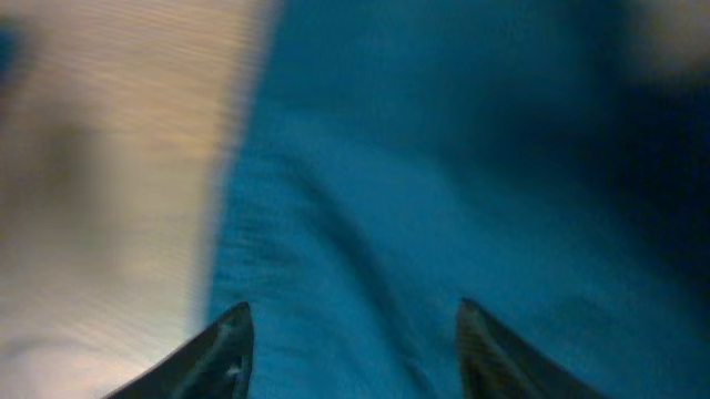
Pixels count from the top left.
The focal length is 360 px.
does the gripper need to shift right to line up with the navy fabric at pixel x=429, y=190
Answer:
yes
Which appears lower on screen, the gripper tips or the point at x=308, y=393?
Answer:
The point at x=308, y=393 is lower in the image.
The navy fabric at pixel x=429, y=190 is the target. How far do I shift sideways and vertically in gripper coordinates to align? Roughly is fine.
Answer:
Move the gripper 6 centimetres to the right and 3 centimetres down.
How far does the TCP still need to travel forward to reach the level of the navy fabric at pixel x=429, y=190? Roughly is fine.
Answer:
The navy fabric at pixel x=429, y=190 is 17 centimetres ahead.
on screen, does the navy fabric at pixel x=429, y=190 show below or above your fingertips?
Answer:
The navy fabric at pixel x=429, y=190 appears above the fingertips in the 2D image.
